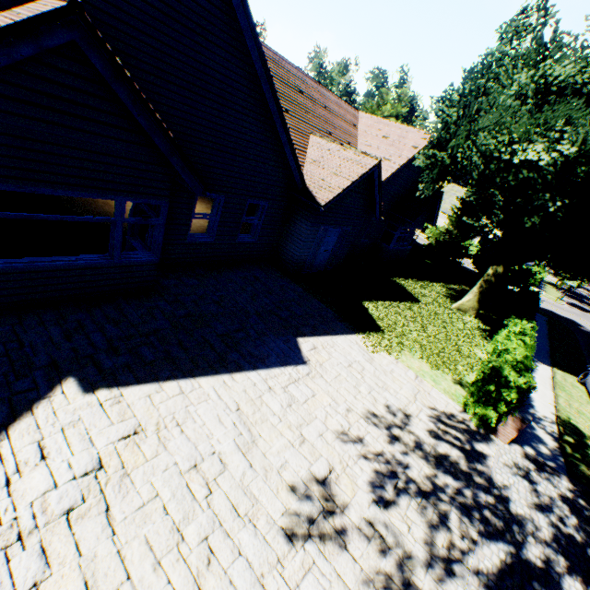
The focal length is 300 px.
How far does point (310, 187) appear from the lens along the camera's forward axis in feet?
36.8

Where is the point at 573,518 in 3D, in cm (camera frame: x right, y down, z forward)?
(610, 489, 645)

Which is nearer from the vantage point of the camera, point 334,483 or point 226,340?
point 334,483

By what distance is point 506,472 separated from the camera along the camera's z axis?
7.01 meters

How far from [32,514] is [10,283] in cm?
430

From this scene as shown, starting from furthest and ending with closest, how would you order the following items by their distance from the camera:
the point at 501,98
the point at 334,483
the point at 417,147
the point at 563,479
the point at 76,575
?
the point at 417,147 > the point at 501,98 > the point at 563,479 > the point at 334,483 > the point at 76,575

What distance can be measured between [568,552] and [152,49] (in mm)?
13072

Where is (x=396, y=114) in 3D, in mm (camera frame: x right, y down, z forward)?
(25337, -44828, 73375)

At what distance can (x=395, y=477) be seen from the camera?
19.1 ft

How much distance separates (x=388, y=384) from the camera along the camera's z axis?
8.35 metres

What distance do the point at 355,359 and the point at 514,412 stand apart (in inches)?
166

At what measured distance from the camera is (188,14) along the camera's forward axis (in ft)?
20.7

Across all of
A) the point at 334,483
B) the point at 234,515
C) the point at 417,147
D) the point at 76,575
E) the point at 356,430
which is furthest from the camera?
the point at 417,147

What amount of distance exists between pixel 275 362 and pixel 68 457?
4286mm

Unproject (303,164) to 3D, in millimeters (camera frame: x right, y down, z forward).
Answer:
(358, -5327, 12047)

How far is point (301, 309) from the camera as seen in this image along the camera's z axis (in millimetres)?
10344

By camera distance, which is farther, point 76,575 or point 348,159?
point 348,159

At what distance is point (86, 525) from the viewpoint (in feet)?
11.9

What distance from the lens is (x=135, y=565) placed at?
3.50 m

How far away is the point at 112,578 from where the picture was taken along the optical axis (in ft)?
11.0

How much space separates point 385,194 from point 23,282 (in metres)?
16.9

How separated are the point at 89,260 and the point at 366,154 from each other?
1036cm

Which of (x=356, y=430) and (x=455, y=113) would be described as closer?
(x=356, y=430)
